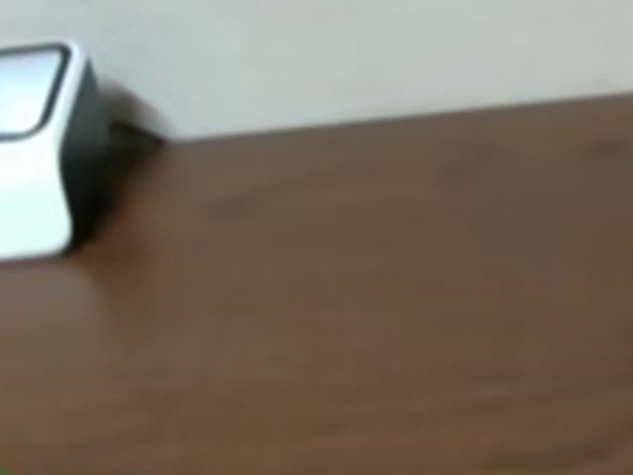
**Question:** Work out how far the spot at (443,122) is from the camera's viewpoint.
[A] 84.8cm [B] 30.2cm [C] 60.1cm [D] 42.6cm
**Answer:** C

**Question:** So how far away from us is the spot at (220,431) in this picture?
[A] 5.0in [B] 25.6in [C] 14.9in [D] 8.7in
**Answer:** C

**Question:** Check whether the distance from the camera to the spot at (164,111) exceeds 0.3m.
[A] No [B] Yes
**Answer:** B

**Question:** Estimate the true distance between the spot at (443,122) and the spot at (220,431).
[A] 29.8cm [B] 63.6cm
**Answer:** A

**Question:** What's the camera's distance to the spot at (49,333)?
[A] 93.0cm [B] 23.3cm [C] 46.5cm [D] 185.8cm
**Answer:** C

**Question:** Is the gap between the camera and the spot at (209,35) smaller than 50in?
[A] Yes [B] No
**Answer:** A

